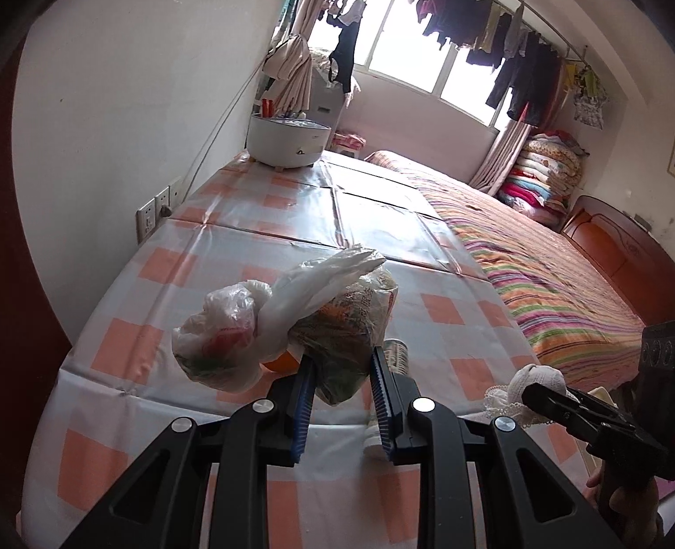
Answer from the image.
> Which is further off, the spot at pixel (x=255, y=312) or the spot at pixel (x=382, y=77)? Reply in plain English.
It would be the spot at pixel (x=382, y=77).
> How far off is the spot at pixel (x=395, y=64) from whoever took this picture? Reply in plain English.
The spot at pixel (x=395, y=64) sits about 202 centimeters away.
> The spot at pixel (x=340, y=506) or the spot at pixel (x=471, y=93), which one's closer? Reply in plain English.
The spot at pixel (x=340, y=506).
